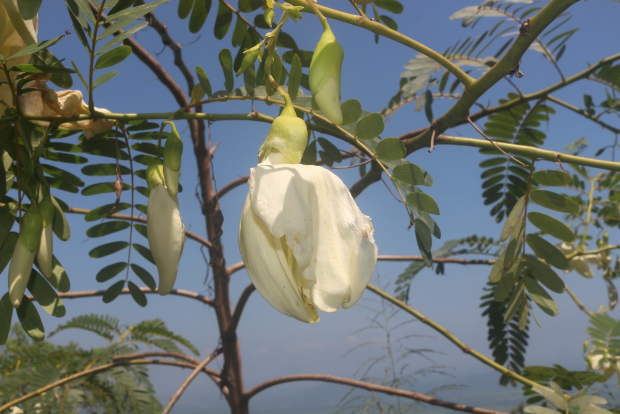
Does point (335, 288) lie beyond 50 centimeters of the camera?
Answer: no
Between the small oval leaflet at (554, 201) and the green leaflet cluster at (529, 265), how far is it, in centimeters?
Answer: 4.4
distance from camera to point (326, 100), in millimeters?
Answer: 275
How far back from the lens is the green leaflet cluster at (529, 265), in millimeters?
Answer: 419
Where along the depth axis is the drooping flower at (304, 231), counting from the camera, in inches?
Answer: 10.3
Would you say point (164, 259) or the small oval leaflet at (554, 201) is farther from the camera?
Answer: small oval leaflet at (554, 201)
